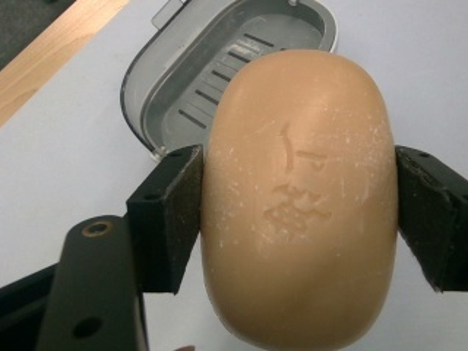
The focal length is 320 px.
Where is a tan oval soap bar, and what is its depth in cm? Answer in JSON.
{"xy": [299, 206], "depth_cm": 7.6}
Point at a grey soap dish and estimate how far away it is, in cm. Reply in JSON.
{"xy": [217, 32], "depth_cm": 19.8}
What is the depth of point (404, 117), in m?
0.21
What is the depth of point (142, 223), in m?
0.07
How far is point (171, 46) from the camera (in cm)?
18.6
